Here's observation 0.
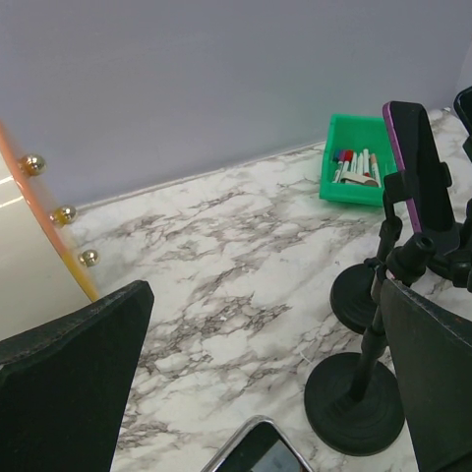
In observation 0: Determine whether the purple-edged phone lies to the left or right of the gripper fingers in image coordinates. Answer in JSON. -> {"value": "right"}
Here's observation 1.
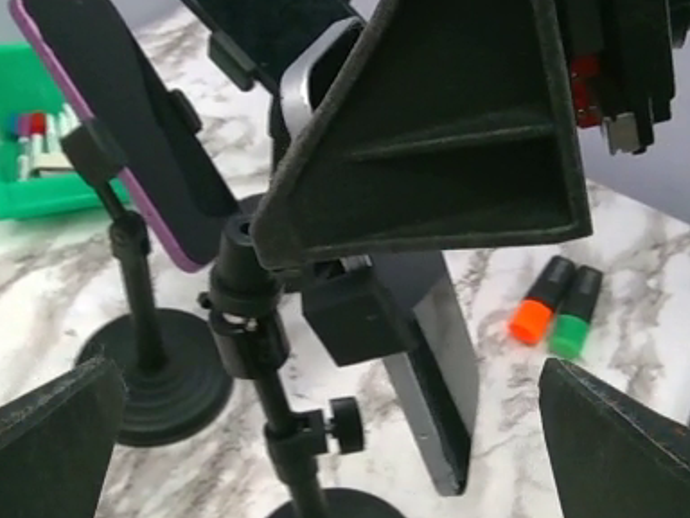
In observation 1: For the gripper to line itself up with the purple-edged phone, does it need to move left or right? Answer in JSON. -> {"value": "left"}
